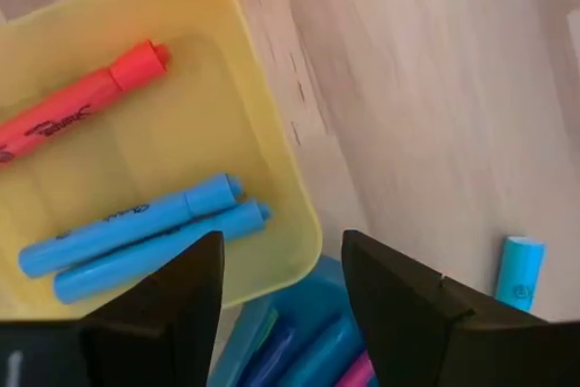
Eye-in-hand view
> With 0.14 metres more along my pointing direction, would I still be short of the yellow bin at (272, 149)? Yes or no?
No
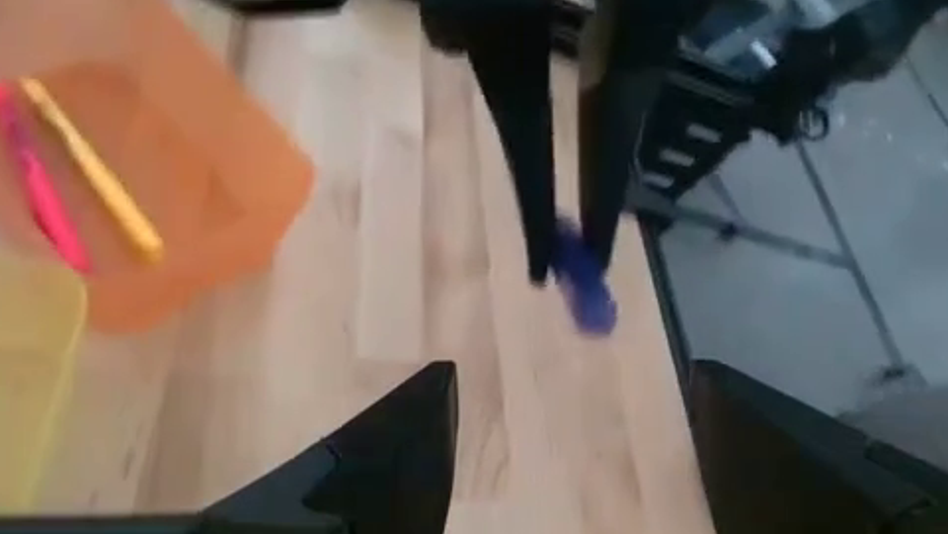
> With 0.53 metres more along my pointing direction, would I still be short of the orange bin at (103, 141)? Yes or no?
No
